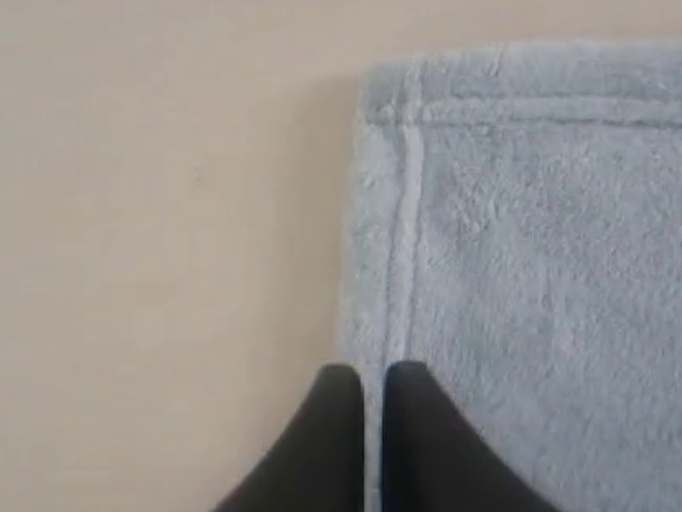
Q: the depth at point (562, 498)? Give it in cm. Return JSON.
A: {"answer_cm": 19.4}
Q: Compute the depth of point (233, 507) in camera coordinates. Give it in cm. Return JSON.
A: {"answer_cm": 7.9}
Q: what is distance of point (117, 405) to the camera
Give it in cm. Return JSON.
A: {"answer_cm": 24.4}
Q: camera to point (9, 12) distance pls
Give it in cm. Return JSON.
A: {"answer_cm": 30.5}
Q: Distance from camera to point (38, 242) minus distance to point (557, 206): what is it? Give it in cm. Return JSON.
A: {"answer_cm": 5.9}
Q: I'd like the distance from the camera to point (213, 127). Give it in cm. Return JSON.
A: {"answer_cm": 25.8}
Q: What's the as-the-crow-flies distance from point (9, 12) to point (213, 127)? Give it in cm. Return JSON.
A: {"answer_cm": 10.6}
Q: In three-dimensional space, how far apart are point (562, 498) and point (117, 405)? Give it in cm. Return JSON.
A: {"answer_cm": 13.0}
